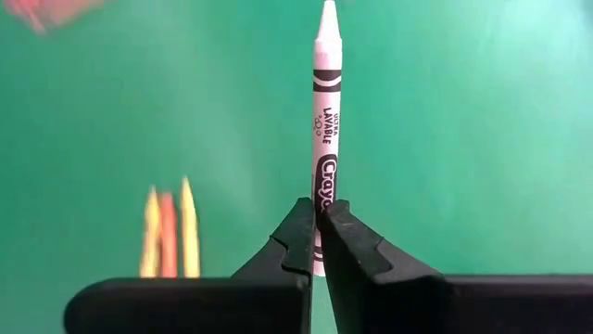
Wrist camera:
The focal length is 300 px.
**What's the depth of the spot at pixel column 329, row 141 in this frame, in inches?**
Roughly 3.7 in.

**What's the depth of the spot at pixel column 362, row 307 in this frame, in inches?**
Roughly 2.6 in.

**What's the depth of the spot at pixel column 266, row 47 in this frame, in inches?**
Roughly 8.1 in.

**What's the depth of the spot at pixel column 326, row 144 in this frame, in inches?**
Roughly 3.7 in.

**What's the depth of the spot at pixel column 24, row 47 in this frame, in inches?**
Roughly 7.7 in.

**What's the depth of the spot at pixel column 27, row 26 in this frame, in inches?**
Roughly 7.7 in.

